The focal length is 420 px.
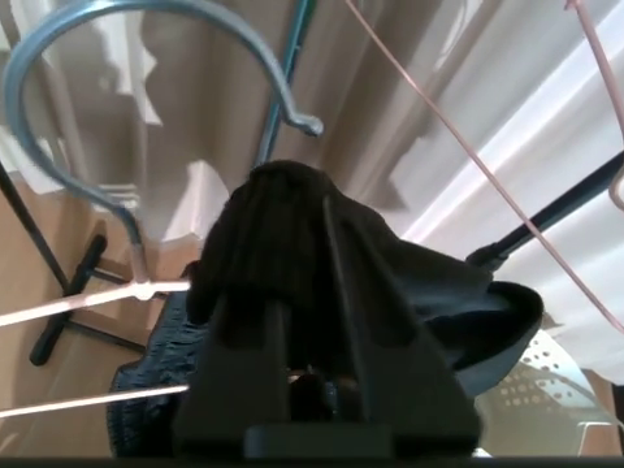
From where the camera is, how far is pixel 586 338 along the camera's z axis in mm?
1281

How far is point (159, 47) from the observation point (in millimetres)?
693

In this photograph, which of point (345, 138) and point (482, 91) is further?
point (345, 138)

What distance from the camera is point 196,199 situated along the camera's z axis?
1.12m

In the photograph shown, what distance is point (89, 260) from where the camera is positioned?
3.854ft

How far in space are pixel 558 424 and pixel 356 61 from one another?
1021 millimetres

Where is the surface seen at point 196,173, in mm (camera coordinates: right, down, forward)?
(-286, -150, 1019)

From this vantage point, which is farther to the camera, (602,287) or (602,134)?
(602,287)

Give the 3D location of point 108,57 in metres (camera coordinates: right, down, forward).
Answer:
(-0.403, -0.350, 0.791)

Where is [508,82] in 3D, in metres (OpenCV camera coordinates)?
(0.280, -0.217, 0.630)

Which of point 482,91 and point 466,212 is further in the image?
point 466,212

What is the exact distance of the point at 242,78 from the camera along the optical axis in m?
0.73

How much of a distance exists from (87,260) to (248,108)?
0.75m

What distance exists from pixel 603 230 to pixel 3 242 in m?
1.51

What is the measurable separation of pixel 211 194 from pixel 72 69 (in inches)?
16.42

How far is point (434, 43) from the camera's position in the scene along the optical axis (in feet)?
2.02

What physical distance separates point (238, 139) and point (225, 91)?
9.6 centimetres

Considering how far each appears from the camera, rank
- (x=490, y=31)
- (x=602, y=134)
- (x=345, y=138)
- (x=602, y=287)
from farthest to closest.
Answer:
(x=602, y=287)
(x=345, y=138)
(x=602, y=134)
(x=490, y=31)

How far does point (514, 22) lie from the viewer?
0.57 meters

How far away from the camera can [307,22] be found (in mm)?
591

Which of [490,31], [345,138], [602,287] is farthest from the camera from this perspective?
[602,287]

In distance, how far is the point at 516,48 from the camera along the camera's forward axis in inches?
23.31

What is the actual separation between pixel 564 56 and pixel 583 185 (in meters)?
0.26
